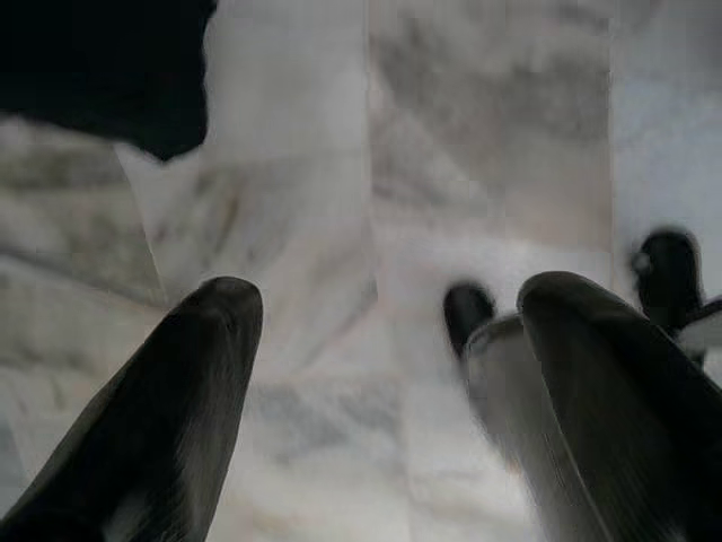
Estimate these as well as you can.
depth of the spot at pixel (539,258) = 60.1 cm
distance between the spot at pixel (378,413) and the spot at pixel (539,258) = 30.3 cm
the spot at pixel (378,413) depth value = 63.6 cm
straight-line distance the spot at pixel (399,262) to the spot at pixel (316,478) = 32.9 cm
